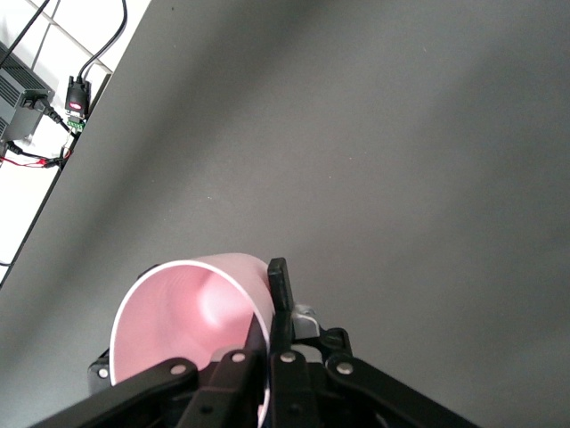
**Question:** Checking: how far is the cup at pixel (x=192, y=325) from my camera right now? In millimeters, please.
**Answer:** 205 mm.

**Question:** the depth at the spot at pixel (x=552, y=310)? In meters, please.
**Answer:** 0.531 m.

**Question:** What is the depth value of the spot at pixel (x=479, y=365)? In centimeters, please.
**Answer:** 59.0 cm.

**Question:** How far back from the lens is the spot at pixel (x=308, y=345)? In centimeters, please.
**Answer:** 15.8 cm.

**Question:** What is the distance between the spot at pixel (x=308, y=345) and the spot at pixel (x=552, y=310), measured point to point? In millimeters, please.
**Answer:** 556 mm.

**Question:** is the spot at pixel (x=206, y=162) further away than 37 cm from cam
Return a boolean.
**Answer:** True

